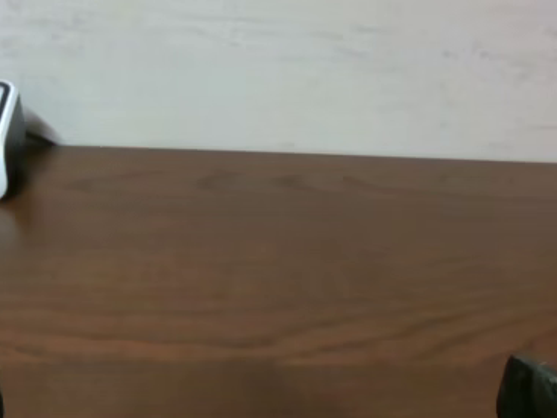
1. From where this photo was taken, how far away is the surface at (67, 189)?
49.3 centimetres.
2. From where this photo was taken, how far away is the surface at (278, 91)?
57.5 centimetres.
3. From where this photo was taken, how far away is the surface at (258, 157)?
60.3 centimetres.
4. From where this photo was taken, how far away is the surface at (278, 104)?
58.2 centimetres.
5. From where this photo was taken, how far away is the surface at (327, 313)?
36.7 centimetres.
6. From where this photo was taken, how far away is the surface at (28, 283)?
36.0 centimetres.
